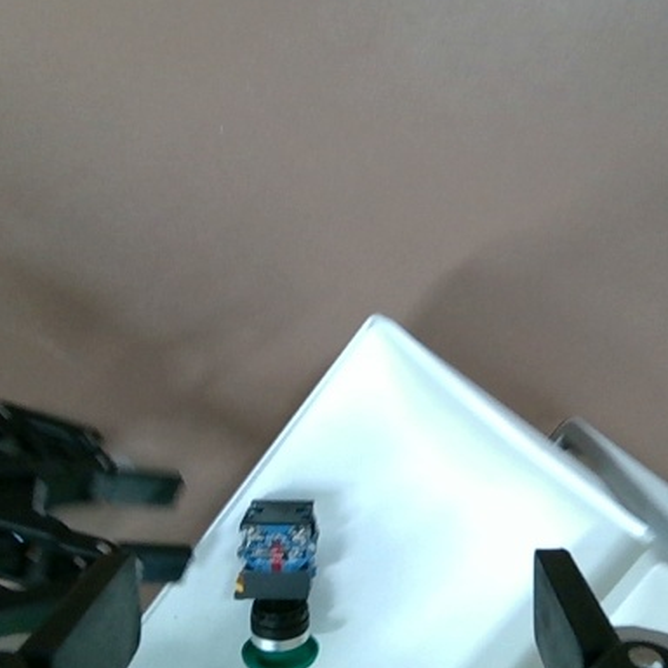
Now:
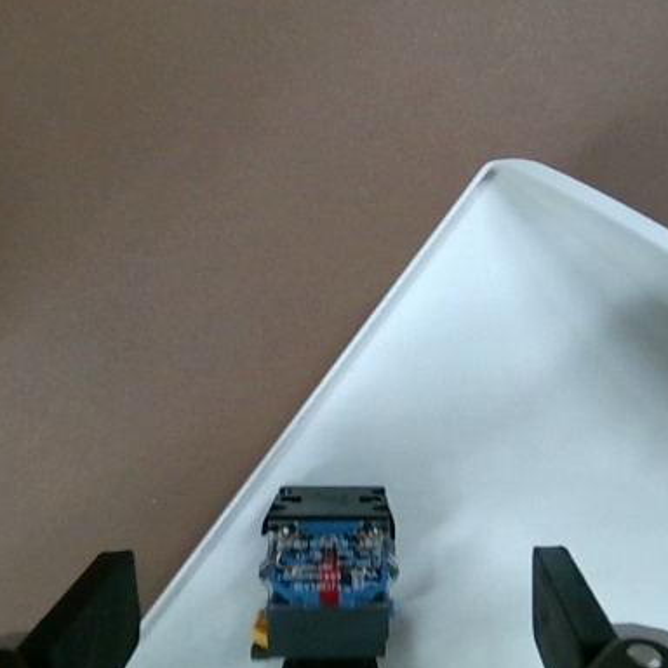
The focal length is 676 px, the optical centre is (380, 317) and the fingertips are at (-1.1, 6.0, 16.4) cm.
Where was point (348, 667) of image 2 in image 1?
[289, 603]
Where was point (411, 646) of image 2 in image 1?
[329, 592]
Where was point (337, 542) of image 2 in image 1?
[280, 536]
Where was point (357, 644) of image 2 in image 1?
[294, 591]
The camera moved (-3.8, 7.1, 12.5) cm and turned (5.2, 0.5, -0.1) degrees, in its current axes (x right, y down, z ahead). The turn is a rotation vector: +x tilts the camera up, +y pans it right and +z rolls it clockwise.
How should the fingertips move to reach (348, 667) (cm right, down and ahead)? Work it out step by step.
Same point in image 1: (289, 603)
Lens distortion: small
Corrected for the turn = (289, 603) rotated by (-5.2, -0.5, 0.1) degrees = (278, 679)
Shift in x = 278 - 348 = -70 px
Pixels from centre = 278 - 380 = -102 px
Depth = (focal length × move right - pixels from centre × move ahead) / shift = (676 × (-3.8) - (-102) × 12.5) / (-70) = (-2568.8 - (-1275)) / (-70) = -1293.8 / (-70) = 18.5 cm
Right of the camera = (x - centre x) × depth / focal length = (348 - 380) × 18.5 / 676 = -0.9 cm
Down from the camera = (y - centre y) × depth / focal length = (667 - 317) × 18.5 / 676 = 9.6 cm
Offset = (right, down, depth) - fingertips = (-0.9, 9.6, 18.5) - (-1.1, 6.0, 16.4) = (0.2, 3.6, 2.1) cm
If I closed now, would that point be between the fingertips? no
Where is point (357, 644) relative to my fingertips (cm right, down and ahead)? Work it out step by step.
Same point in image 1: (294, 591)
Lens distortion: small
Corrected for the turn = (294, 591) rotated by (-5.2, -0.5, 0.1) degrees = (284, 666)
Shift in x = 284 - 357 = -73 px
Pixels from centre = 284 - 380 = -96 px
Depth = (focal length × move right - pixels from centre × move ahead) / shift = (676 × (-3.8) - (-96) × 12.5) / (-73) = (-2568.8 - (-1200)) / (-73) = -1368.8 / (-73) = 18.8 cm
Right of the camera = (x - centre x) × depth / focal length = (357 - 380) × 18.8 / 676 = -0.6 cm
Down from the camera = (y - centre y) × depth / focal length = (644 - 317) × 18.8 / 676 = 9.1 cm
Offset = (right, down, depth) - fingertips = (-0.6, 9.1, 18.8) - (-1.1, 6.0, 16.4) = (0.5, 3.1, 2.4) cm
If I closed now, would that point be between the fingertips? no
